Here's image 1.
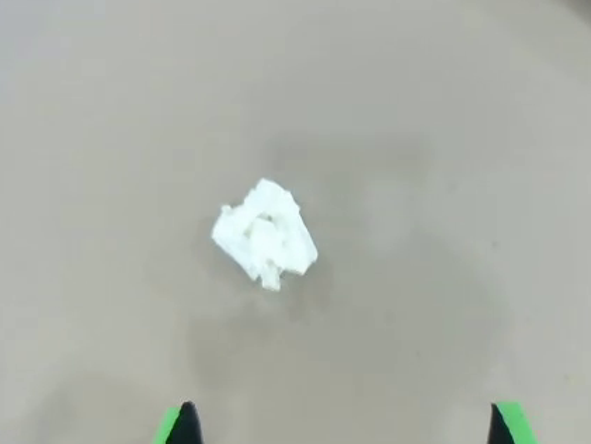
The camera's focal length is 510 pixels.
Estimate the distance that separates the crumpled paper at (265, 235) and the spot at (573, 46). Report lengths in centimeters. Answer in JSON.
{"estimate_cm": 20.5}
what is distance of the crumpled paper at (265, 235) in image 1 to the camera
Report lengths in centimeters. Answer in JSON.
{"estimate_cm": 24.9}
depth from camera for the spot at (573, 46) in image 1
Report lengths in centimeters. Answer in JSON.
{"estimate_cm": 25.4}
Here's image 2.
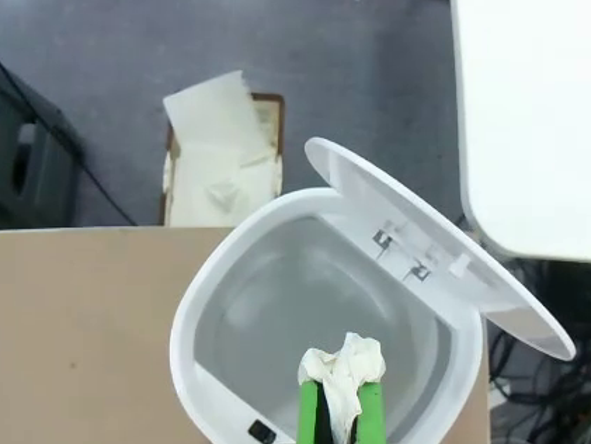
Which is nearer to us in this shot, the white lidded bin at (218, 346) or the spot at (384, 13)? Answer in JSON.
{"estimate": "white lidded bin at (218, 346)"}
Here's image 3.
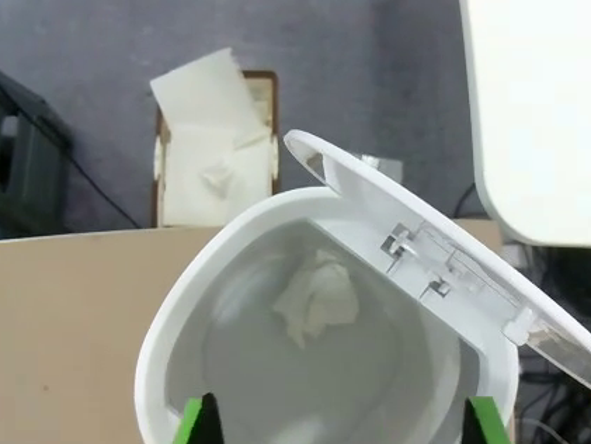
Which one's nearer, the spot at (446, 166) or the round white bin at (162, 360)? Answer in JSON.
{"estimate": "round white bin at (162, 360)"}
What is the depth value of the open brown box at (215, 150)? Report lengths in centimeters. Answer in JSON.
{"estimate_cm": 102.4}
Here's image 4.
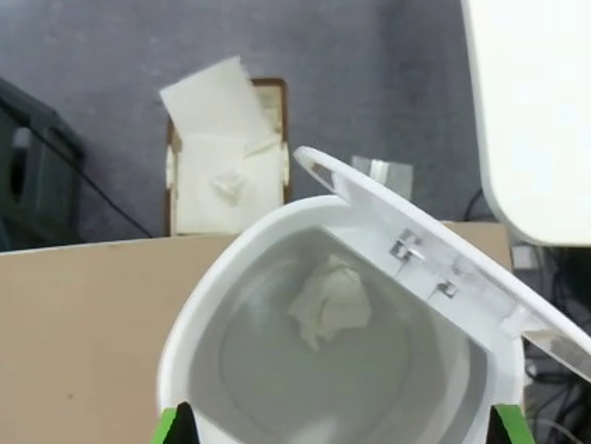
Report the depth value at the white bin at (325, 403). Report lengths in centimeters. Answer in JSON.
{"estimate_cm": 21.6}
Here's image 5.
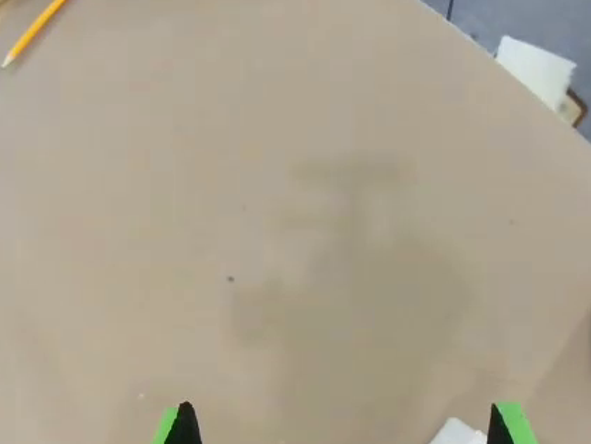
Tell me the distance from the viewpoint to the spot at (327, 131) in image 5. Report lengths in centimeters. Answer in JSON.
{"estimate_cm": 36.2}
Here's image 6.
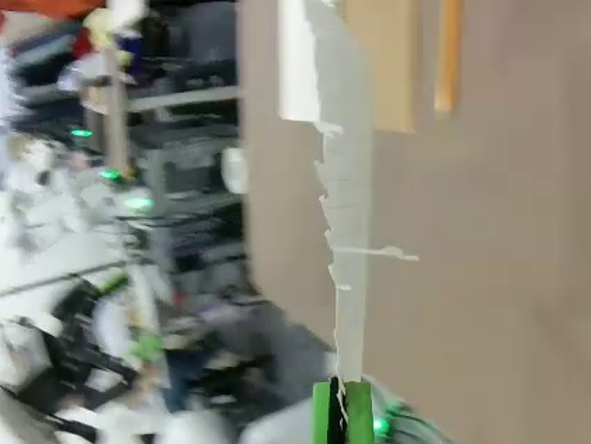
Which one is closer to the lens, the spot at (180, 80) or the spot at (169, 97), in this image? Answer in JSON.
{"estimate": "spot at (169, 97)"}
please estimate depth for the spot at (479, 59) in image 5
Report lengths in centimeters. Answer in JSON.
{"estimate_cm": 36.1}
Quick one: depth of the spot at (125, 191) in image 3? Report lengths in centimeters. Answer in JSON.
{"estimate_cm": 117.0}
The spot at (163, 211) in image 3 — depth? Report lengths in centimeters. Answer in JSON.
{"estimate_cm": 100.4}
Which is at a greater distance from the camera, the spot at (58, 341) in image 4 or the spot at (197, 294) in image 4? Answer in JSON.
{"estimate": "spot at (58, 341) in image 4"}
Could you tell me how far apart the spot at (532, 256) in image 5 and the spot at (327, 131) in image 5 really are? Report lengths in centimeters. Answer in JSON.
{"estimate_cm": 17.9}
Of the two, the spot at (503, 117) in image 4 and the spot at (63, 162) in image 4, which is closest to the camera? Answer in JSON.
{"estimate": "spot at (503, 117) in image 4"}
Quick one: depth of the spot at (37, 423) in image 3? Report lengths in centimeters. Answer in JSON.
{"estimate_cm": 28.1}
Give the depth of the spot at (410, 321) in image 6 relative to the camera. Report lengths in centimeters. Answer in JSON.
{"estimate_cm": 57.6}
